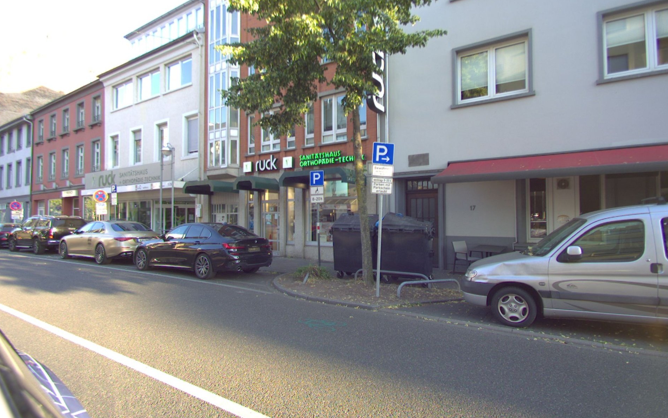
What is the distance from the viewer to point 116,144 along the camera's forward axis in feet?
69.8

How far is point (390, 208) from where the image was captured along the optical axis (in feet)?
36.3

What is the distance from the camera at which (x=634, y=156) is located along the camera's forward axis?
22.9 feet

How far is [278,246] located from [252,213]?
1.84 metres

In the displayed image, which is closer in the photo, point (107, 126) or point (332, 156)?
point (332, 156)

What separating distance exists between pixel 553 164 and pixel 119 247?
12468mm

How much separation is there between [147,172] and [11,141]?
83.3ft

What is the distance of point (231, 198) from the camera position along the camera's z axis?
15057 mm

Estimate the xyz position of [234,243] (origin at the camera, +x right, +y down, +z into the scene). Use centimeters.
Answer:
(-242, 82, 852)

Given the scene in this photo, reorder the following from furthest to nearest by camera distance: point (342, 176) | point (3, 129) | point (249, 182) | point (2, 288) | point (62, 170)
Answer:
1. point (3, 129)
2. point (62, 170)
3. point (249, 182)
4. point (342, 176)
5. point (2, 288)

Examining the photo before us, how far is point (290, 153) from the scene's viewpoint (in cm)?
1325

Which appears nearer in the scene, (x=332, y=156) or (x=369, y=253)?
(x=369, y=253)

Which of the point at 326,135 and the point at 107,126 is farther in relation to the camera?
the point at 107,126

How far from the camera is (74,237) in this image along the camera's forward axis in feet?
43.1

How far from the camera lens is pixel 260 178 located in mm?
12829

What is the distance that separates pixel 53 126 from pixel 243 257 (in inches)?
1044

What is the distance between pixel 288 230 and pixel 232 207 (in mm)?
4251

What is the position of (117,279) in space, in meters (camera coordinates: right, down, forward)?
(-5.31, 1.68, 8.53)

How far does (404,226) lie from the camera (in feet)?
22.0

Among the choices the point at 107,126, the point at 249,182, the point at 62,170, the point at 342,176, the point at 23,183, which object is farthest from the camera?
the point at 23,183

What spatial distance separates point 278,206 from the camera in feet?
44.8

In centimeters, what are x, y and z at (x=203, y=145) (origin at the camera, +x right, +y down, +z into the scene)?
(-606, -287, 1613)

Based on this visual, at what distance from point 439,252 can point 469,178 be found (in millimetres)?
2727
